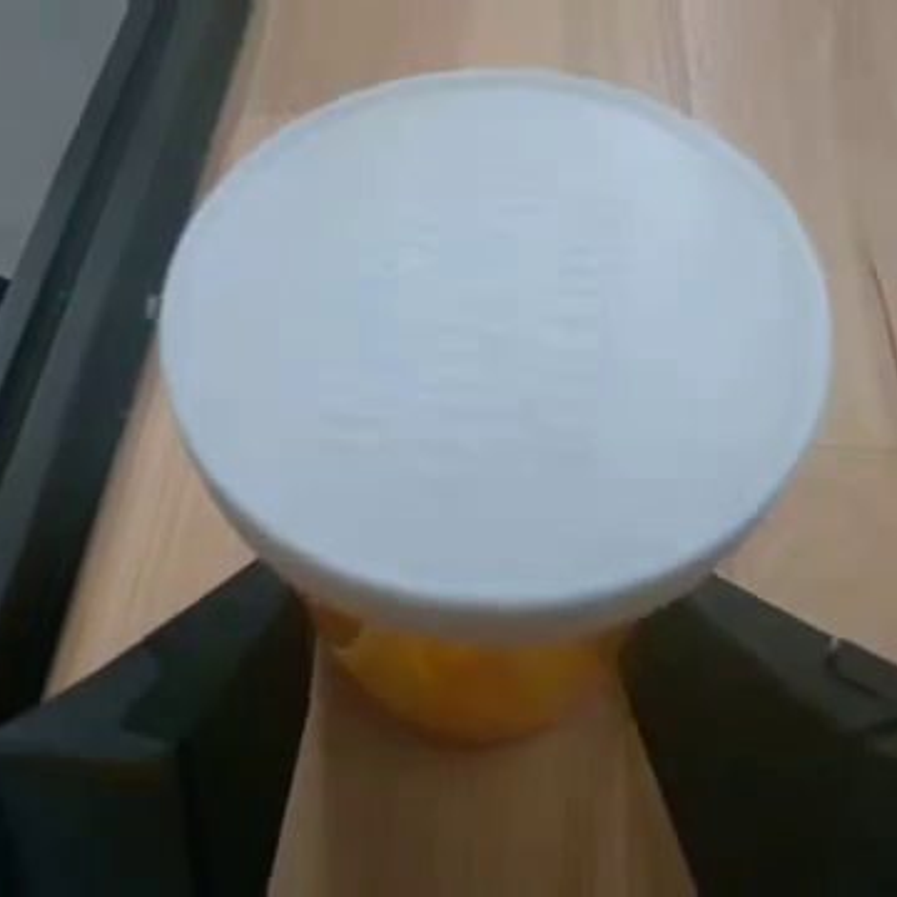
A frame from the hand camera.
The estimated width of the white cap at pixel (494, 322) is 4.5 centimeters.
The image puts the white cap at pixel (494, 322) at a depth of 5.3 centimeters.
